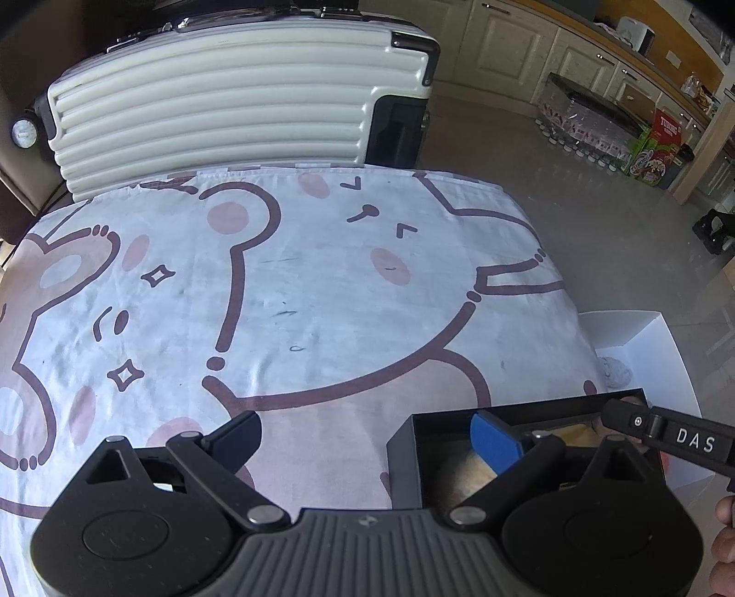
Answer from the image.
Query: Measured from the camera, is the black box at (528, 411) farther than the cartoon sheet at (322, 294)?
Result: nope
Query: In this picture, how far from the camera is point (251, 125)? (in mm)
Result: 319 mm, roughly.
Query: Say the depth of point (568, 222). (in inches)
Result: Estimated at 28.3 in.
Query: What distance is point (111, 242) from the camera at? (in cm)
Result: The depth is 29.3 cm.
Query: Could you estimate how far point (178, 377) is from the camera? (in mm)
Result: It's 236 mm away.
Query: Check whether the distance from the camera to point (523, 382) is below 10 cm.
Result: nope
